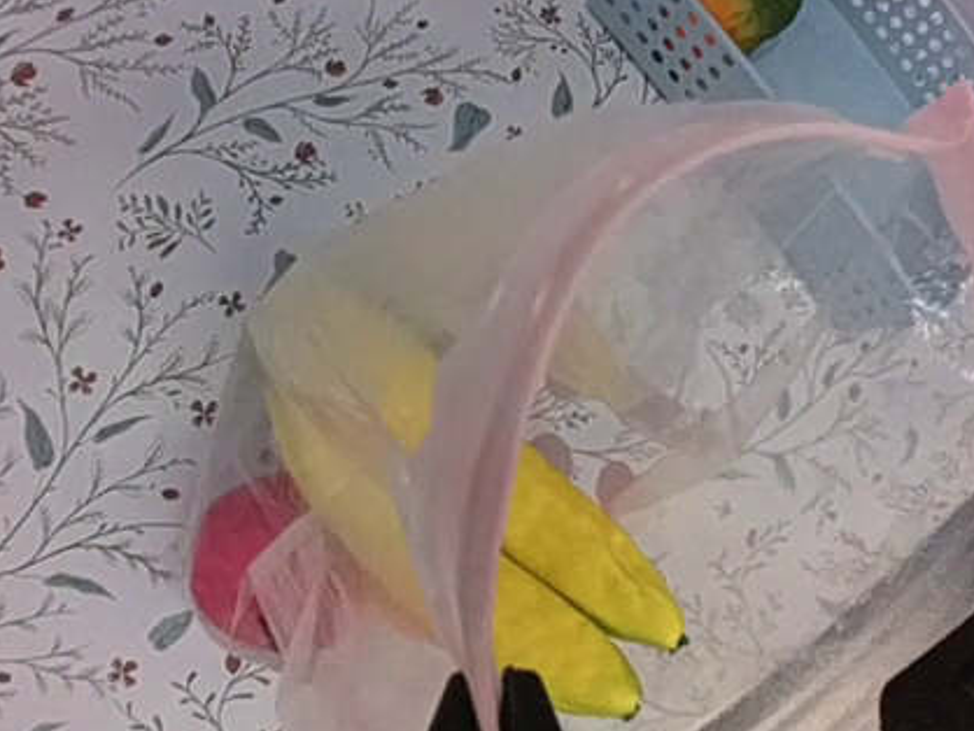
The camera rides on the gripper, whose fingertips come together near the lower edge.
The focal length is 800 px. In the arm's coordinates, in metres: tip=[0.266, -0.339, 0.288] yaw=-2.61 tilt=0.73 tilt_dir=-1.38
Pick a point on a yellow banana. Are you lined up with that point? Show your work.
Yellow banana: at (541, 636)
Spot straight below the gripper: (321, 545)
Error right in the image ≈ 0.045 m
Error up in the image ≈ -0.012 m
Image right, in the arm's axes = (cos(yaw), sin(yaw)) = (cos(-2.61), sin(-2.61)) = (-0.862, -0.507)
Image up, in the arm's axes = (-sin(yaw), cos(yaw)) = (0.507, -0.862)
Move = error right * image right + error up * image up = 0.045 * (-0.862, -0.507) + (-0.012) * (0.507, -0.862) = (-0.045, -0.012) m
Target = tip + move = (0.266, -0.339) + (-0.045, -0.012) = (0.221, -0.351) m
Length of the move = sqrt((-0.045)^2 + (-0.012)^2) = 0.047 m
Lined up (within 0.02 m)? 0.047 >= 0.02, so no
